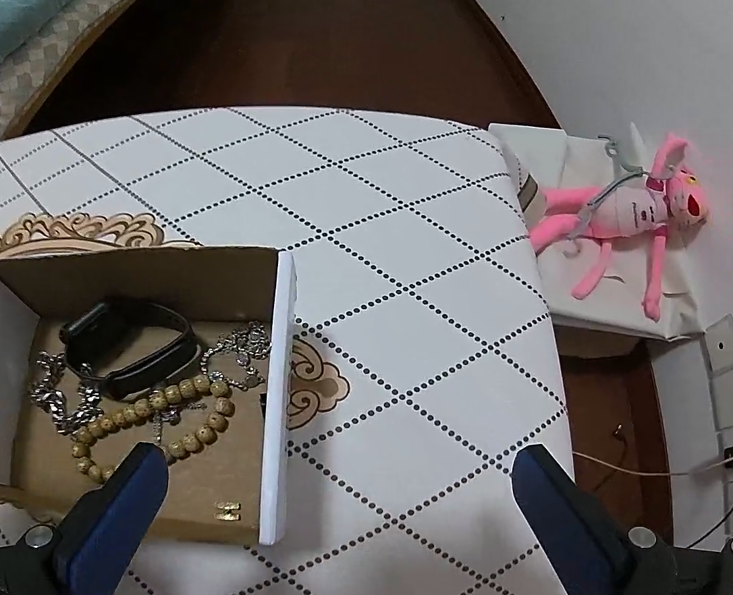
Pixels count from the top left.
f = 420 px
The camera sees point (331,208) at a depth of 0.283 metres.
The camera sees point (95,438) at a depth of 0.186 metres.
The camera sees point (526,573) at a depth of 0.183 metres.
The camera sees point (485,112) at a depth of 1.125 metres.
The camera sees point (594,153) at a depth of 0.730 metres.
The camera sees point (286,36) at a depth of 1.223 metres.
